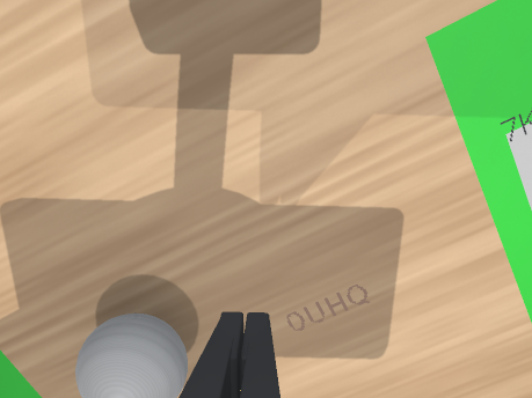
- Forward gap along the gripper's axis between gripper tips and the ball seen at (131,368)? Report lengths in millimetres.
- 29 mm.
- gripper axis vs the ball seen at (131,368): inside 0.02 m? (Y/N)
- N.
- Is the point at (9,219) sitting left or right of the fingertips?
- Left.
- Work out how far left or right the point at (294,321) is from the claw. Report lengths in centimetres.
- 1.5 cm right.
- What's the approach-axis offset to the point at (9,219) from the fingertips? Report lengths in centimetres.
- 6.7 cm.
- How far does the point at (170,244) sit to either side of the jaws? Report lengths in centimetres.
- 3.5 cm left.
